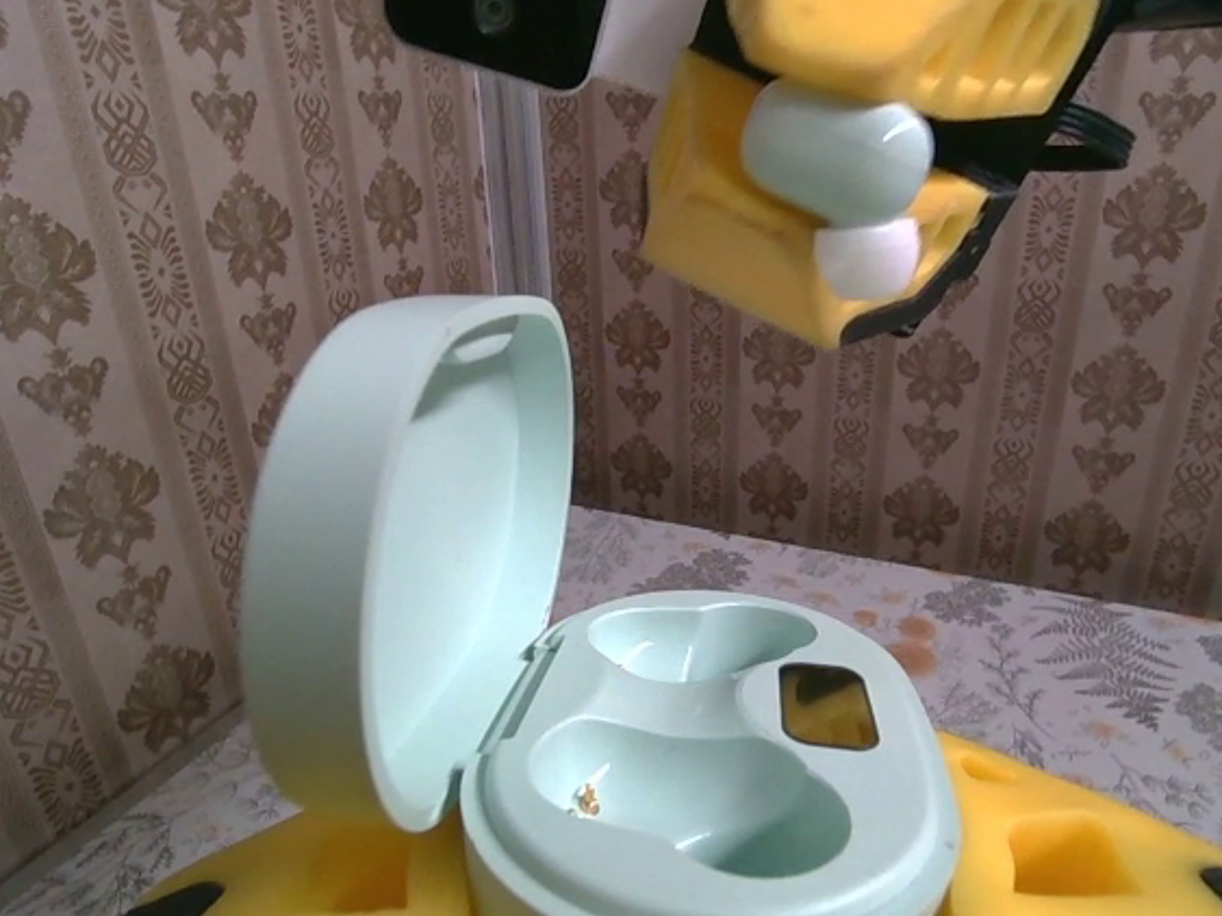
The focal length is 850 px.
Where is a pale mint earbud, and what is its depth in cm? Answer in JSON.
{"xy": [843, 168], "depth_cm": 8.9}
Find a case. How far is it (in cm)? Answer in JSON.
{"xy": [704, 797], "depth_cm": 7.0}
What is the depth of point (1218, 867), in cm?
6.3
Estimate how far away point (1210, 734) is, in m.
0.535
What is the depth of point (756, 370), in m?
0.782
